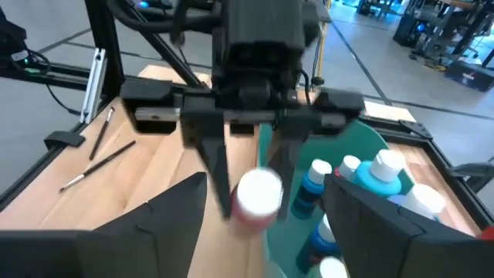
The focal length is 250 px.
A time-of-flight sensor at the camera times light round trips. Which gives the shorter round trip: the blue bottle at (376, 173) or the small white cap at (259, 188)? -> the small white cap
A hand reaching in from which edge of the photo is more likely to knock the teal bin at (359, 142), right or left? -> right
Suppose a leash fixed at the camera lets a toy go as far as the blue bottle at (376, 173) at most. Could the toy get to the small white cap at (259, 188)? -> yes
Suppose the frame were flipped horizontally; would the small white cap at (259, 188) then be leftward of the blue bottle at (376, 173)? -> no
